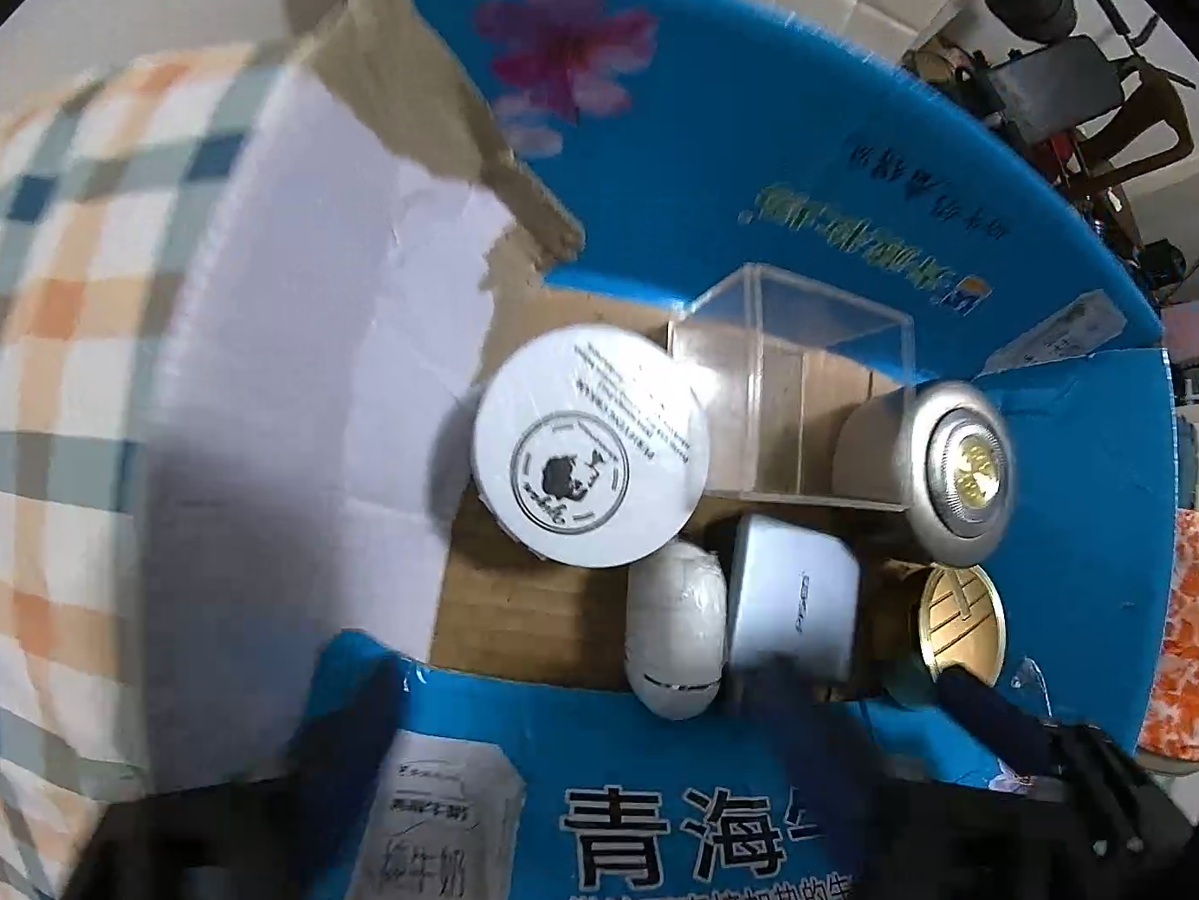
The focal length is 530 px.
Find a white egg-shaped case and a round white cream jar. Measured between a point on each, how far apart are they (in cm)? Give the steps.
White egg-shaped case: at (677, 628), depth ≈ 15.2 cm
Round white cream jar: at (591, 459), depth ≈ 14.4 cm
Gap across the image ≈ 5.5 cm
Depth gap = 15.2 − 14.4 = 0.8 cm
Total distance = √(gap across the image² + depth gap²) = √(5.5² + 0.8²) = 5.6 cm
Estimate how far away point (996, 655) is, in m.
0.17
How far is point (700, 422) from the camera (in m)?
0.15
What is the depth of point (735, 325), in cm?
13.8
